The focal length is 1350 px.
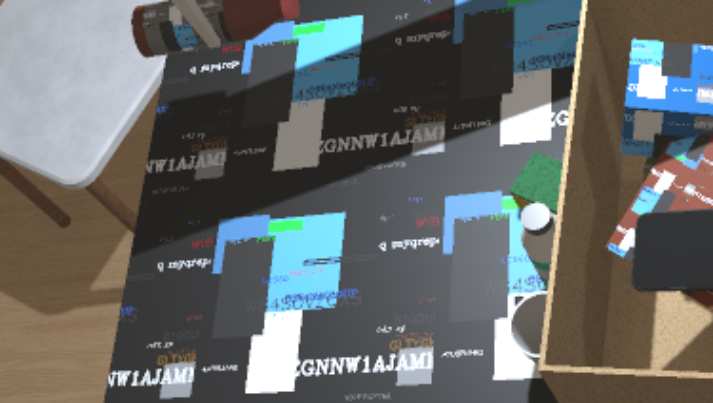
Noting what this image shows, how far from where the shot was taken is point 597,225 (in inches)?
53.83

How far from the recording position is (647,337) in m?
1.378

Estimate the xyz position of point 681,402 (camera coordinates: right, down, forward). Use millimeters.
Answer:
(281, 173, 1174)

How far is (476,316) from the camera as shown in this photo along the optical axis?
1460 mm

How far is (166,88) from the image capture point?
5.822ft

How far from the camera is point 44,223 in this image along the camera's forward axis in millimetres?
2801

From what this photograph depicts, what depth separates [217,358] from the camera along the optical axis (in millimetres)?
1549

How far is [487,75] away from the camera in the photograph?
1605 mm

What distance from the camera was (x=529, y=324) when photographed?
54.64 inches

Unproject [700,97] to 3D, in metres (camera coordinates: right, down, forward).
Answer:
(0.321, -0.097, 1.255)

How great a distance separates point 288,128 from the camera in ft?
5.485
